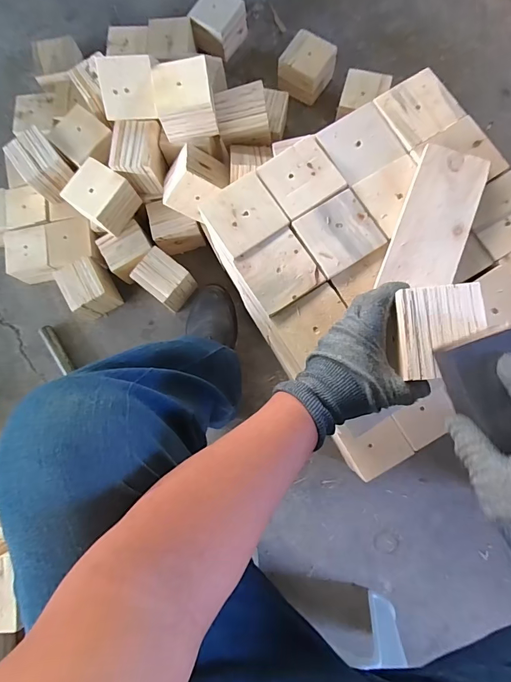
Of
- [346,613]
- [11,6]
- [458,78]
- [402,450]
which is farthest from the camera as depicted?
[11,6]

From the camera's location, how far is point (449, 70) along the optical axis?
0.83 meters

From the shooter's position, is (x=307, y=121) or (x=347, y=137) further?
(x=307, y=121)

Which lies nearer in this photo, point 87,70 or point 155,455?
point 155,455

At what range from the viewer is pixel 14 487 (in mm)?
279

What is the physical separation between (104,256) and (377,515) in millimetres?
730

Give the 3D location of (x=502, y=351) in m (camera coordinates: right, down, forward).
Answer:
(0.215, 0.009, 0.336)

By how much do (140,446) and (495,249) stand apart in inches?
19.03

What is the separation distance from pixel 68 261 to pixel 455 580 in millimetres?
963

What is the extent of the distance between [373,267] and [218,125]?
420 mm

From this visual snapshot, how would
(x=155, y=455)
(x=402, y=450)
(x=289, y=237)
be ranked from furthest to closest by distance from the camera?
(x=402, y=450) → (x=289, y=237) → (x=155, y=455)

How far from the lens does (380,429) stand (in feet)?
2.01

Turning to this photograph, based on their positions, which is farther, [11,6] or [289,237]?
[11,6]

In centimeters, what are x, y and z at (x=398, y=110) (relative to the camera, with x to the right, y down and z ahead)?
(19.5, -31.4, 52.6)

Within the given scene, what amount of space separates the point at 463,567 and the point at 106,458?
738 millimetres

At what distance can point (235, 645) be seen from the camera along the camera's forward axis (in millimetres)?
318

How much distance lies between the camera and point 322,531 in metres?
0.73

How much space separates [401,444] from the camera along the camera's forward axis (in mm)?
612

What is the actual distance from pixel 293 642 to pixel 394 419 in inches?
13.96

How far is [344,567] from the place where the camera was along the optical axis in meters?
0.72

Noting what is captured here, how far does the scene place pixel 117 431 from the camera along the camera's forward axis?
30.0 cm

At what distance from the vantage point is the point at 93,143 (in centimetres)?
74.6

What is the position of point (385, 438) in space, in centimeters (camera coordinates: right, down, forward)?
(20.7, 15.5, 61.1)
